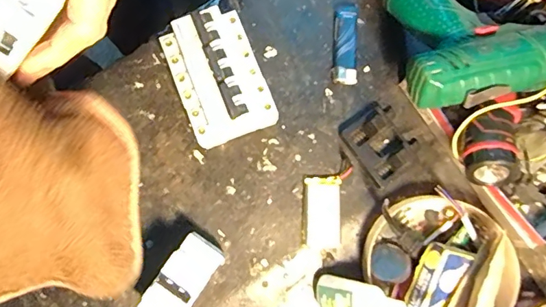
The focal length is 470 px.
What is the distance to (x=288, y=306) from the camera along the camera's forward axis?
455mm

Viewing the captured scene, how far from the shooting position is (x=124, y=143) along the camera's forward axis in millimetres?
298

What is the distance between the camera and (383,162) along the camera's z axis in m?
0.46

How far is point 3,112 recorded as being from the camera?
222 mm

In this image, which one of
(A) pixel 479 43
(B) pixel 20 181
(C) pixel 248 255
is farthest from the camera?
(C) pixel 248 255

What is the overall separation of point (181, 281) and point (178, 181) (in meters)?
0.11

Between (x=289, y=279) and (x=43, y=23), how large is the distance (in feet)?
1.02

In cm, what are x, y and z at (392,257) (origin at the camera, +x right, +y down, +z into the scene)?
(11.0, 9.6, 44.0)

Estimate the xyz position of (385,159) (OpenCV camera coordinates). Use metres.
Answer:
(0.110, 0.006, 0.458)

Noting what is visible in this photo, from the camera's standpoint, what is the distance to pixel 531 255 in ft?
1.56

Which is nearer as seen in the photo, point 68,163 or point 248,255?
point 68,163

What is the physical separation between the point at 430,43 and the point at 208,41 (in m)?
0.20

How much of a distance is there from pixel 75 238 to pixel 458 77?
0.975 ft

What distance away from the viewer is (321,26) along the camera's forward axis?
0.49 m

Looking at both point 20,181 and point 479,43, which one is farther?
point 479,43

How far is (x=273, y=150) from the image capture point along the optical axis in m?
0.47

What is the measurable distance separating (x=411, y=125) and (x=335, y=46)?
112 millimetres

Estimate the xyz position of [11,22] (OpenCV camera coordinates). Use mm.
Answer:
(-141, -70, 252)

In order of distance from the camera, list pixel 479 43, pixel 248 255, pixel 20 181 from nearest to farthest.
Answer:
pixel 20 181, pixel 479 43, pixel 248 255

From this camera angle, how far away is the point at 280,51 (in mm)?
486

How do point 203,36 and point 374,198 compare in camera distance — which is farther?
point 374,198

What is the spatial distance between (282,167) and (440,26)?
19.5cm

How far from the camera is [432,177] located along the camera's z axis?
1.550 ft
